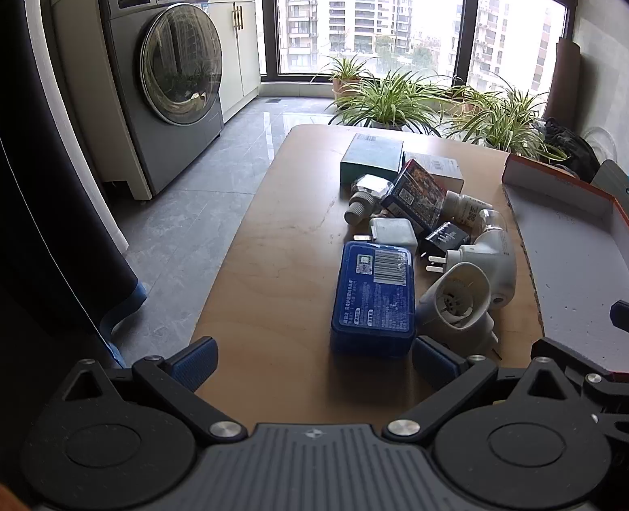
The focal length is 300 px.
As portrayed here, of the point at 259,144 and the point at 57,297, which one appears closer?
the point at 57,297

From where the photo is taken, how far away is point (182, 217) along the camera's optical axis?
2.991ft

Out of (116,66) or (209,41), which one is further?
(209,41)

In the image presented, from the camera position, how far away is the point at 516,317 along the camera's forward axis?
224mm

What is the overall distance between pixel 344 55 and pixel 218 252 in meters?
1.522

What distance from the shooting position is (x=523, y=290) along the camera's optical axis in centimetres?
24.5

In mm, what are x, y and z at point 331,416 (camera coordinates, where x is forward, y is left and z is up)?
(180, -11, -106)

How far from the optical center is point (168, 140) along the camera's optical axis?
37.06 inches

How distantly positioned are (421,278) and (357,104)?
3.874ft

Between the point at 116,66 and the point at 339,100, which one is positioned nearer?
the point at 116,66

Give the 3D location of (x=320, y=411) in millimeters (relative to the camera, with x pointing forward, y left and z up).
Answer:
(182, -4, -104)

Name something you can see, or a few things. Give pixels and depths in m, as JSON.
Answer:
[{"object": "washing machine", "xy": [171, 83], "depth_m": 0.841}, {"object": "teal box", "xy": [372, 155], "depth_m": 0.351}, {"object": "patterned card box", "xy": [414, 191], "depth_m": 0.293}, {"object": "metal valve", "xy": [363, 196], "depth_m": 0.295}, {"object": "blue flat case", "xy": [372, 291], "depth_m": 0.209}, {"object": "wooden table", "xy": [272, 253], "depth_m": 0.283}]

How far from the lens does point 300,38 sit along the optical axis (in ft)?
5.026

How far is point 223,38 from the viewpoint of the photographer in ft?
3.683

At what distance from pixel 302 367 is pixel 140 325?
2.009 ft

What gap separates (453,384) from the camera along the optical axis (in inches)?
2.92

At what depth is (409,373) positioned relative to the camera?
0.197 meters

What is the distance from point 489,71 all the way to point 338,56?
0.950 meters
